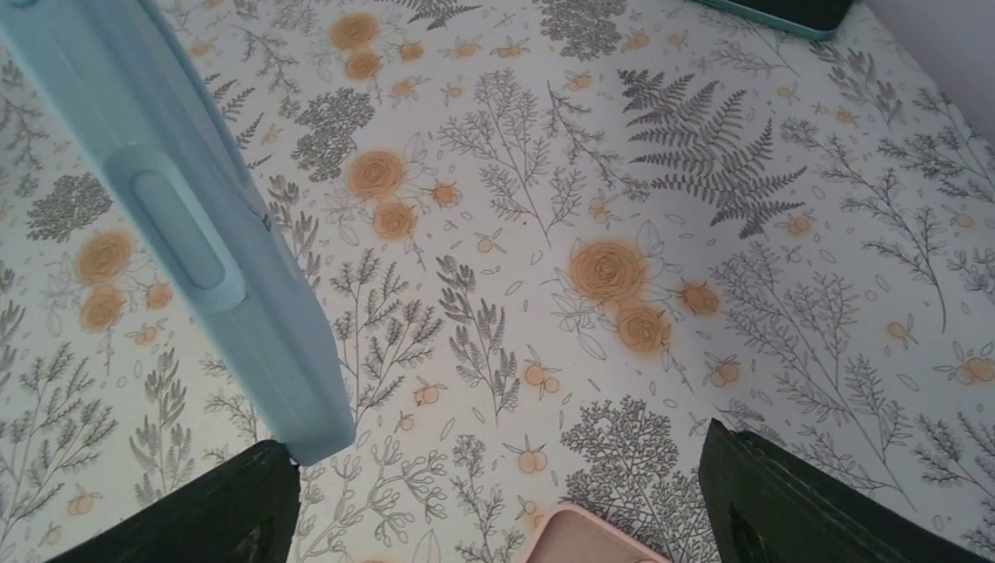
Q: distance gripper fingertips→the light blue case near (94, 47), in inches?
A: It's 4 in.
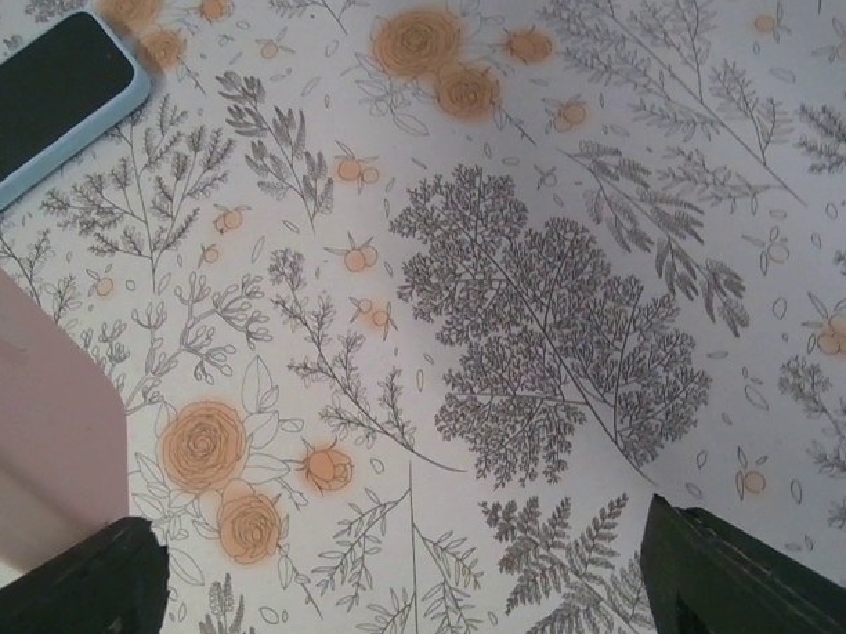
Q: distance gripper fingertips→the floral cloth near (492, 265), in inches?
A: It's 7 in.
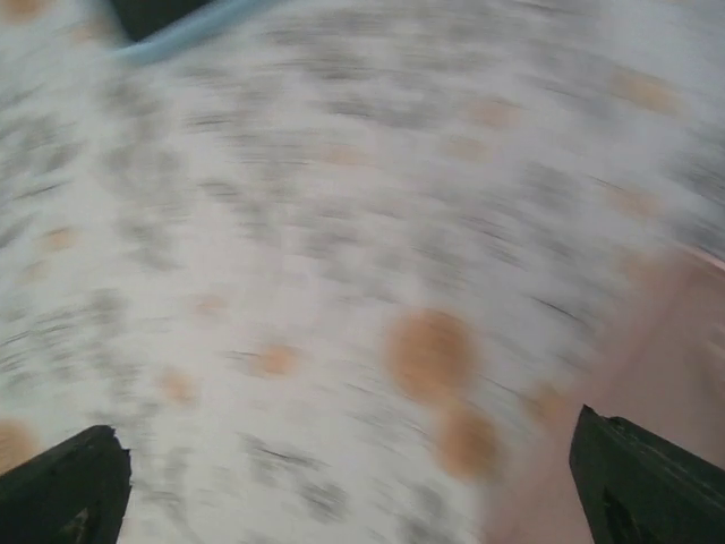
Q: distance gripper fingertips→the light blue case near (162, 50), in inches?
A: It's 8 in.
